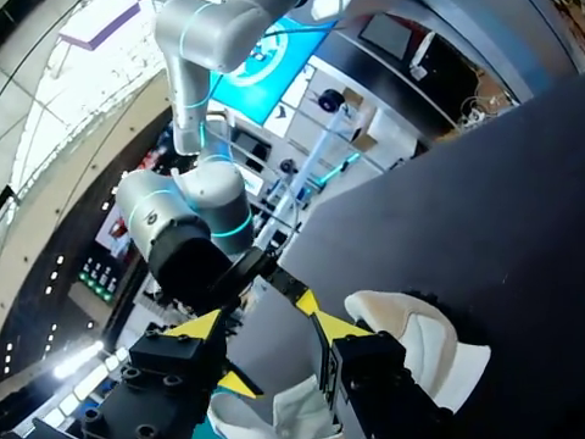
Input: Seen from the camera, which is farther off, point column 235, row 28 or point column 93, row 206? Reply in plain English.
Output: In this photo, of point column 235, row 28 and point column 93, row 206, the more distant one is point column 93, row 206.
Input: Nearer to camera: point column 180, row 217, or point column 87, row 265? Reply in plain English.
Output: When point column 180, row 217 and point column 87, row 265 are compared by distance to the camera, the closer is point column 180, row 217.
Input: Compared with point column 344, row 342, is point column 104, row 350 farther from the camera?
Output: Yes.
